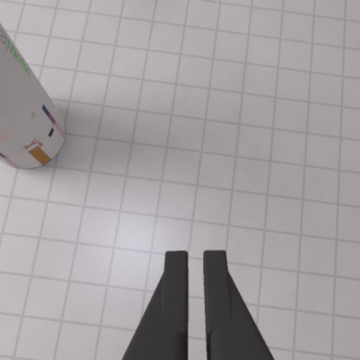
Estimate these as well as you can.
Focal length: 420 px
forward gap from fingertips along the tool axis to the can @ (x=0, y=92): 8.7 cm.
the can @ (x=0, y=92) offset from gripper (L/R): 9.2 cm to the left.
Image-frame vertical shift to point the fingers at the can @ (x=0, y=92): Up.
